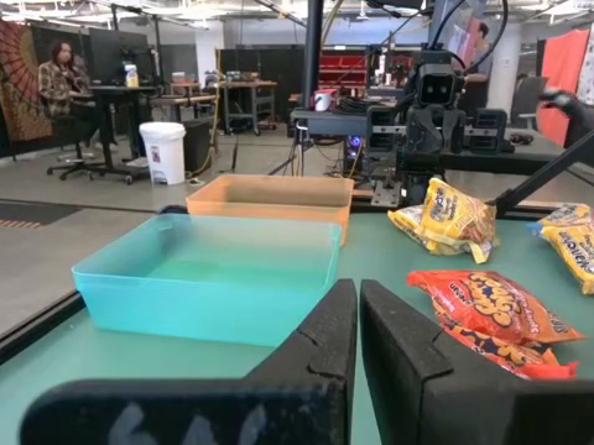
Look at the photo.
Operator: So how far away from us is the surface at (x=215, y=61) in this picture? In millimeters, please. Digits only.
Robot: 5205
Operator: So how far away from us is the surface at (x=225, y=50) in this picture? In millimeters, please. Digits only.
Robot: 5262
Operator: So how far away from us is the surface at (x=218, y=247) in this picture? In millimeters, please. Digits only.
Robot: 555
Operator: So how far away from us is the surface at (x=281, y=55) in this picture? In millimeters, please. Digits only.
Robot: 5288
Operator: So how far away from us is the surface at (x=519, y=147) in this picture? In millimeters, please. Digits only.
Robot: 1062
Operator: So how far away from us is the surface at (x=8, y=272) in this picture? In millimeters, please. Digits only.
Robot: 2511
